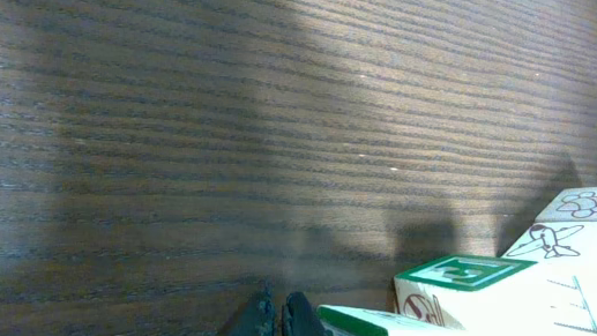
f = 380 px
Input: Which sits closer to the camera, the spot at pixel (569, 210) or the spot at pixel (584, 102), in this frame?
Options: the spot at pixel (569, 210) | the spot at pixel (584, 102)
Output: the spot at pixel (569, 210)
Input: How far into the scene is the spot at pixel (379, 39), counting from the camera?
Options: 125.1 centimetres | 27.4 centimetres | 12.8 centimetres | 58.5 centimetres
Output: 12.8 centimetres
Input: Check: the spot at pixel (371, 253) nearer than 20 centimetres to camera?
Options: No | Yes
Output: Yes
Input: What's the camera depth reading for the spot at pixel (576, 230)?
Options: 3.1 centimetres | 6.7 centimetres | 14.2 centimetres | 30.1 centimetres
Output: 14.2 centimetres
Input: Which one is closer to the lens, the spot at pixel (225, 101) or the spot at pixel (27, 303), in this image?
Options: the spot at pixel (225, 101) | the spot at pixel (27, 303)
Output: the spot at pixel (27, 303)
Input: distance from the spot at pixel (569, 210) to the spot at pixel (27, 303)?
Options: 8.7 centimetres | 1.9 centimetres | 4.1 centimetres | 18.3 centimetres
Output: 18.3 centimetres
